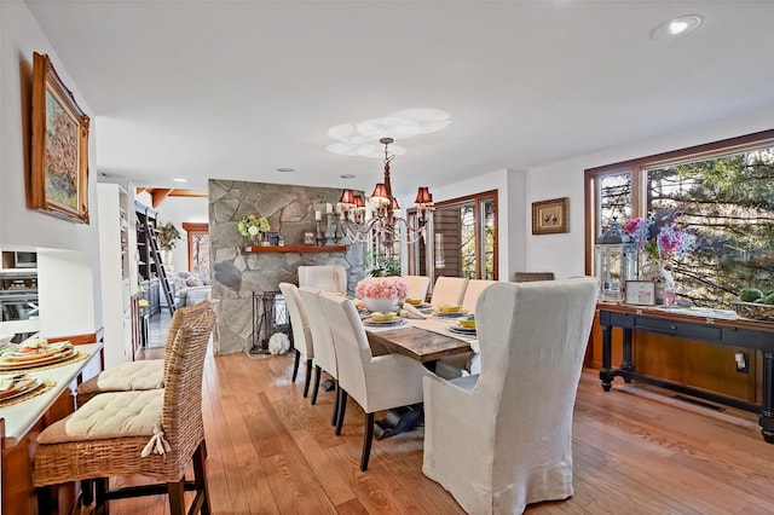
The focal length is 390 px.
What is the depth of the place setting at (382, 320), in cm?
274.0
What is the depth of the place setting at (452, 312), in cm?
309.6
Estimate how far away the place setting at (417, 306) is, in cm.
355.3
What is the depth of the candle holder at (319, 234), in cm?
560.9
